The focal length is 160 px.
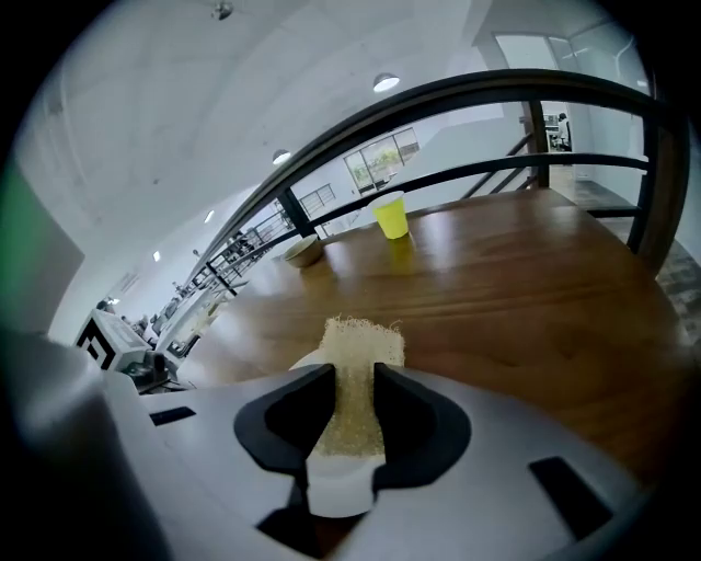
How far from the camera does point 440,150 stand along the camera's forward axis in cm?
135.2

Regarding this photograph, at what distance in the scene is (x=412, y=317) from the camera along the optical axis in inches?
6.94

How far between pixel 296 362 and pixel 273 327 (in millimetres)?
116

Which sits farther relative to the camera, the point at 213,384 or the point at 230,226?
the point at 230,226

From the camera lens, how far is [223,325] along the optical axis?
40.1cm

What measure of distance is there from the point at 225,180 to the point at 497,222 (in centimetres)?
497.3

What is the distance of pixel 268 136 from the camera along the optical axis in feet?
10.31

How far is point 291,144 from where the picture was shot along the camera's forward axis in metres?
3.59

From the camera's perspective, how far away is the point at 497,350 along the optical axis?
0.11 metres

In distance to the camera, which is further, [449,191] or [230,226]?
[449,191]

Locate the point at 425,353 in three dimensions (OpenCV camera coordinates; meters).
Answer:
(0.067, 0.066, 0.139)

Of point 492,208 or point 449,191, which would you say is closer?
point 492,208

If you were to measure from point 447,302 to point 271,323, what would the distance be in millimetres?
300

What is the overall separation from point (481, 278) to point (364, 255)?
219mm

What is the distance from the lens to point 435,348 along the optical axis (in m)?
0.14

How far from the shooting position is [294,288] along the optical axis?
0.37 metres

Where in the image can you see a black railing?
[460,93]

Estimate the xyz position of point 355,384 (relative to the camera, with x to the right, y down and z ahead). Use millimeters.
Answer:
(2, 70, 103)
